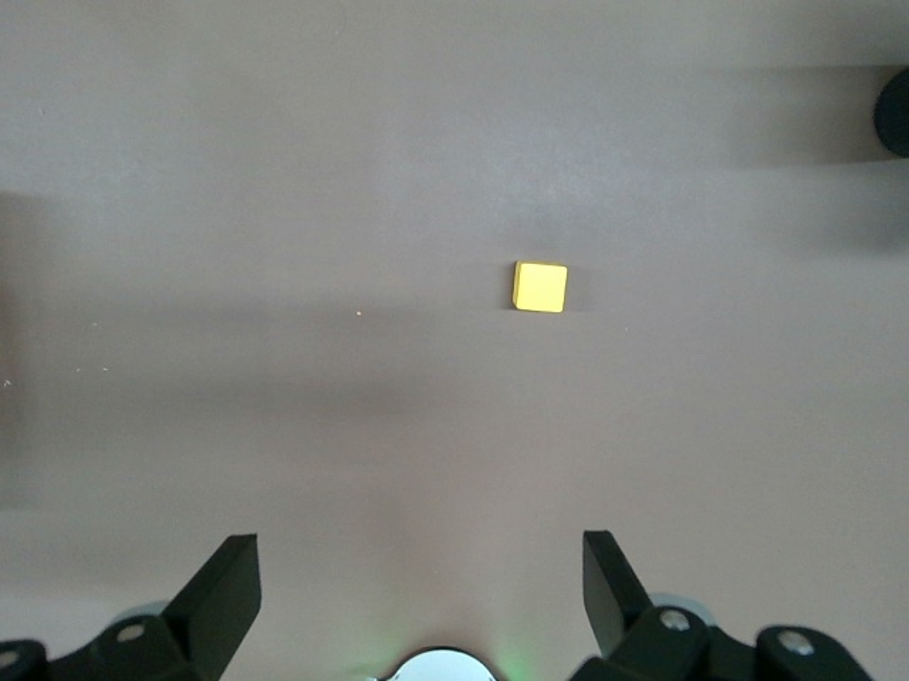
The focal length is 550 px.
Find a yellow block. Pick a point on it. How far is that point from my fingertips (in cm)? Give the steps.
Where the fingertips would meet: pixel (421, 542), depth ≈ 16.4 cm
Yellow block: pixel (541, 283), depth ≈ 59.1 cm
Ahead = object depth − fingertip depth = 59.1 − 16.4 = 42.7 cm
Right of the fingertips ≈ 10.1 cm
Down from the fingertips ≈ -12.4 cm
Straight-line distance = √(ahead² + right² + down²) = √(42.7² + 10.1² + (-12.4)²) = 45.6 cm
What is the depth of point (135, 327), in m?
0.645
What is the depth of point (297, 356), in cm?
65.2
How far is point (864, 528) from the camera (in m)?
0.695
